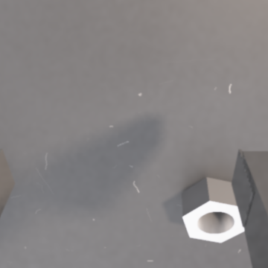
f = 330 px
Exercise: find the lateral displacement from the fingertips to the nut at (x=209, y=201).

Right by 3.9 cm.

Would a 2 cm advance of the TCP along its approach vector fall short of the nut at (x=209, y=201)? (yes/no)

Yes.

